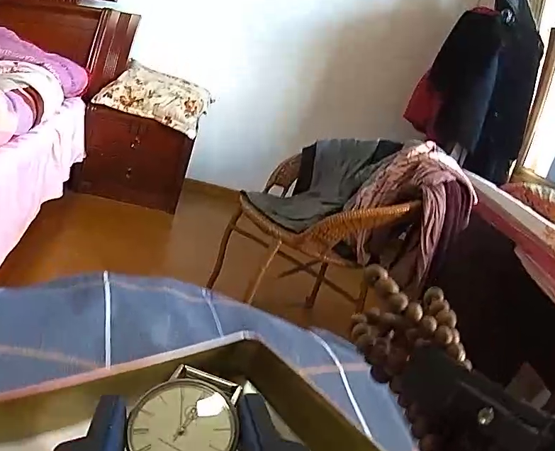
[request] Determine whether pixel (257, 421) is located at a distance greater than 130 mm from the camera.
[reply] no
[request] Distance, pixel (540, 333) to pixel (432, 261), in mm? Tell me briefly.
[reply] Looks like 592 mm.
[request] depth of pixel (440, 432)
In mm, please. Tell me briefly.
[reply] Looks like 118 mm.
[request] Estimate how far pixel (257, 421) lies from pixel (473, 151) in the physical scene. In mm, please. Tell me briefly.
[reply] Estimated: 2208 mm.
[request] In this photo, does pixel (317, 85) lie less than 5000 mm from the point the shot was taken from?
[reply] yes
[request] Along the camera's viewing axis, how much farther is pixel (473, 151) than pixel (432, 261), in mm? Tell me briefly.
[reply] Looks like 865 mm.
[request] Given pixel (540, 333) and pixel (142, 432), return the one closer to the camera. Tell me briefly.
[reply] Pixel (142, 432) is closer to the camera.
